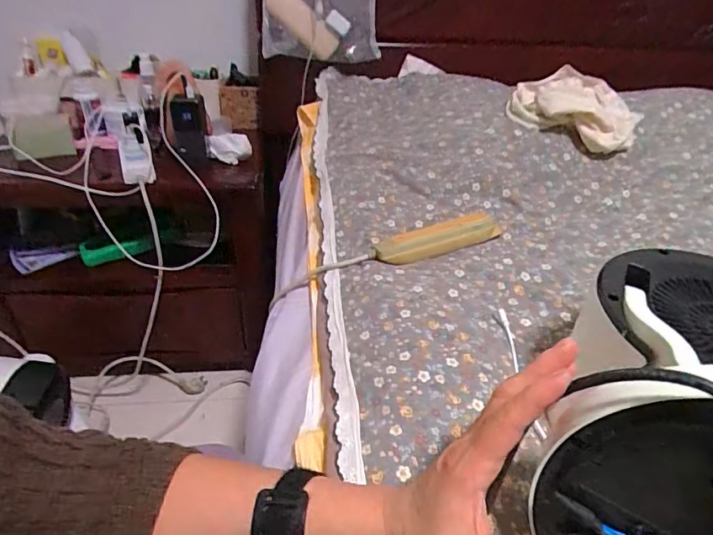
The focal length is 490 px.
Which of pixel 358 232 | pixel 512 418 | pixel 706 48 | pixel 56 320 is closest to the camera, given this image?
pixel 512 418

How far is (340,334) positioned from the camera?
0.560m

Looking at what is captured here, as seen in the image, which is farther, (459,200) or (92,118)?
(92,118)

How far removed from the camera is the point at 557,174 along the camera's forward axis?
781mm

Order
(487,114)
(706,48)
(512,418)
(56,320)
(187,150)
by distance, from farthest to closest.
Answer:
(706,48), (56,320), (187,150), (487,114), (512,418)

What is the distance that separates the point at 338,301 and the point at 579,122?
49.2 cm

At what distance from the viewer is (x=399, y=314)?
551 millimetres

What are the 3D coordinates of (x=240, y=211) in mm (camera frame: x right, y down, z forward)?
(-236, -114, 996)

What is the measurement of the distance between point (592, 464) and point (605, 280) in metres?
0.174

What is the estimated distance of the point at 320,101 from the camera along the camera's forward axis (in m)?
1.043

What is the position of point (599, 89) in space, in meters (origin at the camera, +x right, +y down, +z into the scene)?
(0.402, -0.294, 0.807)

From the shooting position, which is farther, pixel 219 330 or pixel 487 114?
pixel 219 330

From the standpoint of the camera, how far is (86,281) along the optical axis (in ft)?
3.422

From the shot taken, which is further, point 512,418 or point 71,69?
point 71,69

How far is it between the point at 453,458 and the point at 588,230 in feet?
1.818

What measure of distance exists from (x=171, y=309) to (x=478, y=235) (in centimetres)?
72.3

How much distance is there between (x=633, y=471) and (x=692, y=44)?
128.2 cm

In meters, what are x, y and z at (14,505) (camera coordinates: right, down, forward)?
(-0.192, 0.134, 0.275)

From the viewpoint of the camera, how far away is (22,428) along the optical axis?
0.944ft

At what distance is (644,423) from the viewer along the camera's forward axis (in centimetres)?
26.5

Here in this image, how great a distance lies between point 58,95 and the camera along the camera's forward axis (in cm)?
107.1

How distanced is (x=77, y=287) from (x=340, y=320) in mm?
726

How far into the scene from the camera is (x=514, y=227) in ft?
2.367
